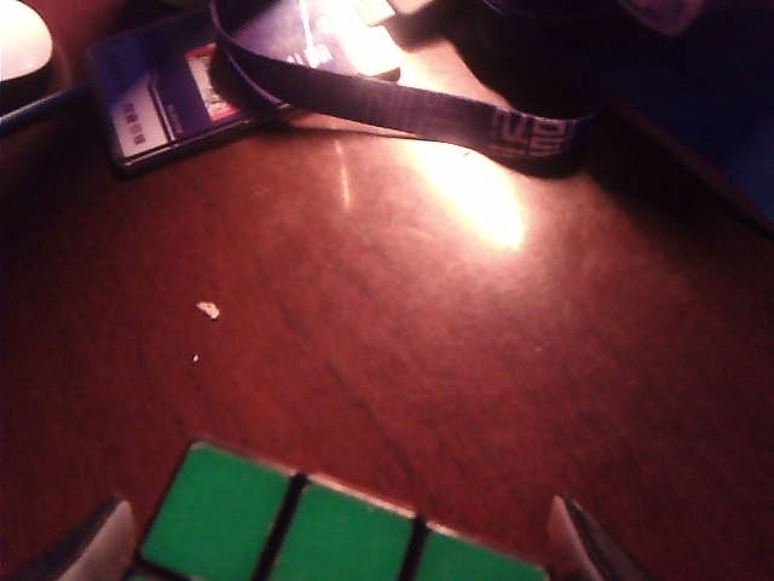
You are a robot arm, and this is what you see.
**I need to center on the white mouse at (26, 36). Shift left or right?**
left

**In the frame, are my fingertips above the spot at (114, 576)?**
yes

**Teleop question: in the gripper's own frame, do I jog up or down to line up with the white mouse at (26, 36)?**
up

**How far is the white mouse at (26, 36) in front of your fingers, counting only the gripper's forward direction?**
roughly 167mm

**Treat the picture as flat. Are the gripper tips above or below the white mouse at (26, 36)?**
below

